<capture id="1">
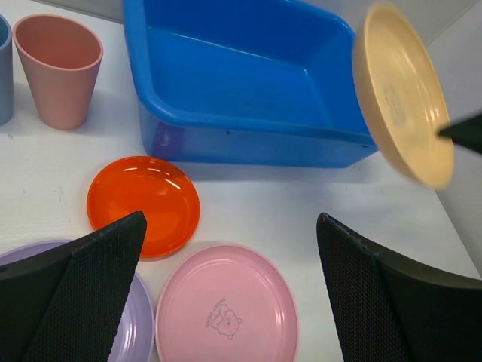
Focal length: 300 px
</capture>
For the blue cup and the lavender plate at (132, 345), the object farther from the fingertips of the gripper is the blue cup.
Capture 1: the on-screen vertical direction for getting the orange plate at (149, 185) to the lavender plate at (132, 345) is down
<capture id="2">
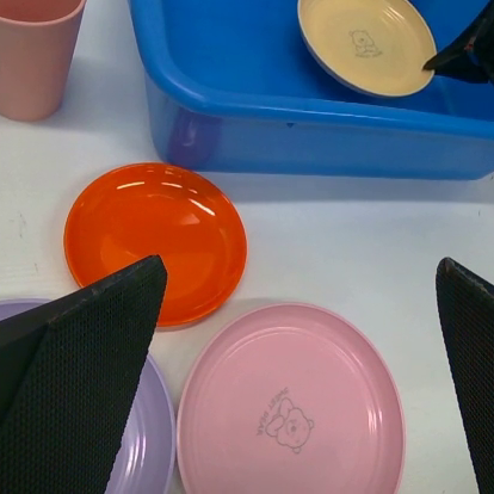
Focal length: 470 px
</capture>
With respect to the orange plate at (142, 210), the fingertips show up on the right side of the frame.
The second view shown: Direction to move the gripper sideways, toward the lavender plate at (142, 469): left.
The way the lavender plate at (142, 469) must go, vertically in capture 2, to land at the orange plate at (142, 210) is up.
